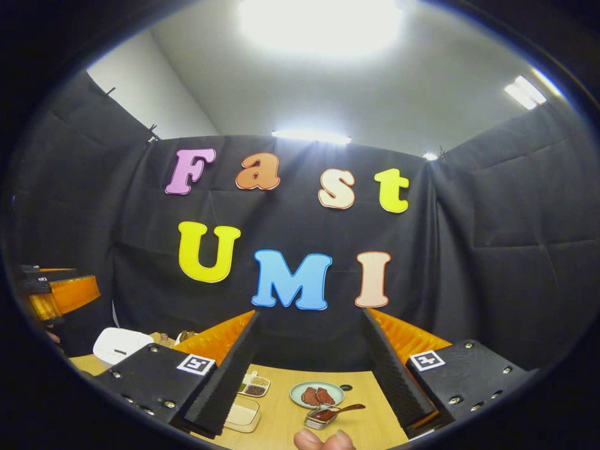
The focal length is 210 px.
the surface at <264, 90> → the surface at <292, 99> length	39.6 centimetres
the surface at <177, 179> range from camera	92.7 centimetres
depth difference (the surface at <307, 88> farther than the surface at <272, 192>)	92.5 centimetres
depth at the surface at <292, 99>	213.0 centimetres
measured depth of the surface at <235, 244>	88.5 centimetres
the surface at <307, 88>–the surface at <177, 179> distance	200.7 centimetres
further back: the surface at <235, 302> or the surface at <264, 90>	The surface at <264, 90>
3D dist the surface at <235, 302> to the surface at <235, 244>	30.4 centimetres
